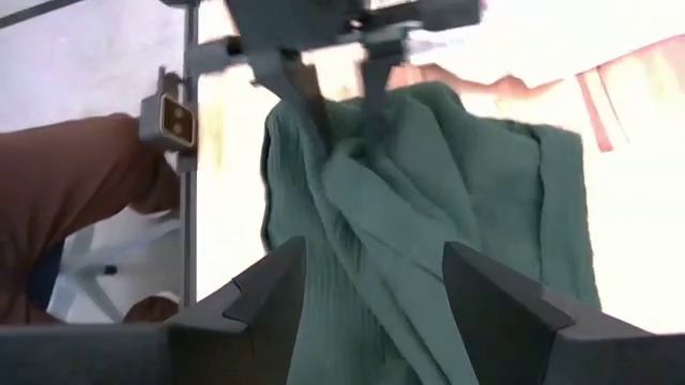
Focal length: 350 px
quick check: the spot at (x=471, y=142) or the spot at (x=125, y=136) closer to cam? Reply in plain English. It looks like the spot at (x=471, y=142) is nearer.
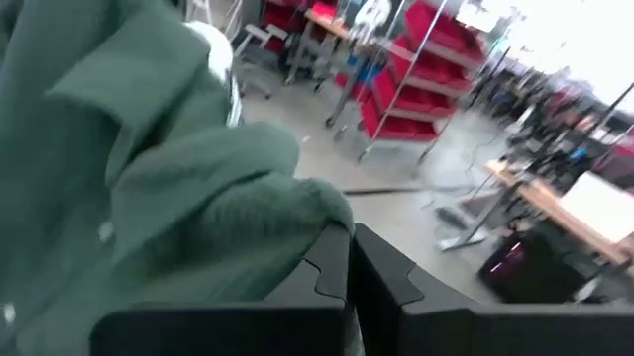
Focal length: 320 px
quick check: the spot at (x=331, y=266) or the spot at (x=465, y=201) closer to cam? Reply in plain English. It looks like the spot at (x=331, y=266) is nearer.
